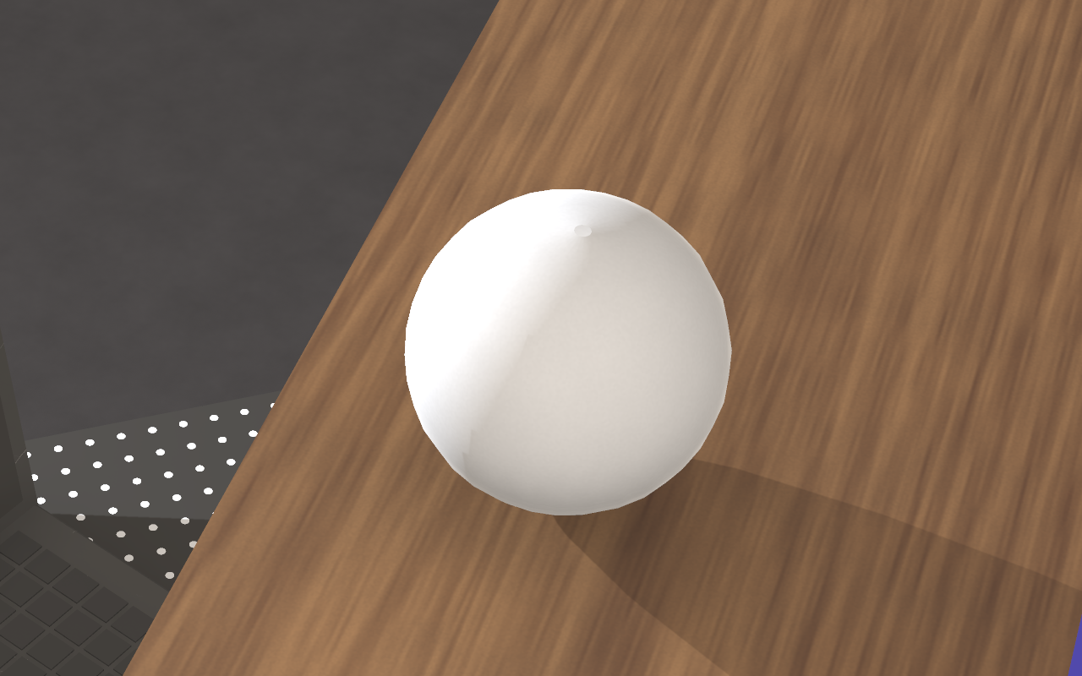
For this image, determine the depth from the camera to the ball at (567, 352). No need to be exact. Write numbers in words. fifty-three centimetres
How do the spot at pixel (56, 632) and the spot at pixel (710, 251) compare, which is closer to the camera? the spot at pixel (710, 251)
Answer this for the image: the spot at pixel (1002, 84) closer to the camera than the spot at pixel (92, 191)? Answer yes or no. yes
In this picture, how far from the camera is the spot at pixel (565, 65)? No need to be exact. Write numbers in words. sixty-nine centimetres
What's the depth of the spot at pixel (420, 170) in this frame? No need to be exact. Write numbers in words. sixty-five centimetres
